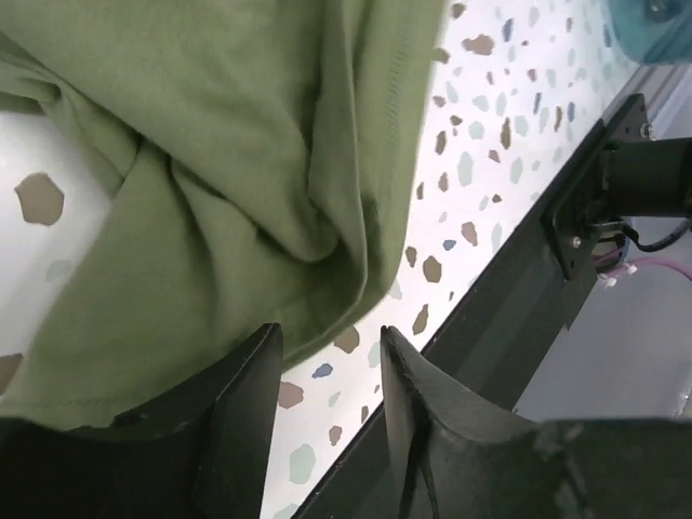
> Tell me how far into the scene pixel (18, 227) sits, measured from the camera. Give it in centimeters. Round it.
It's roughly 13 centimeters from the lens.
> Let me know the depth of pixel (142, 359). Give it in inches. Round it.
Roughly 6 inches.
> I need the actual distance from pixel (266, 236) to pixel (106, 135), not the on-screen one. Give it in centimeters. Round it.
Just about 6 centimeters.
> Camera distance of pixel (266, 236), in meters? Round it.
0.16 meters.
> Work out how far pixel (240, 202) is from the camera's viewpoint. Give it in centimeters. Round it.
It's roughly 14 centimeters from the lens.
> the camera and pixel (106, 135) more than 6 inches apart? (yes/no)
No.
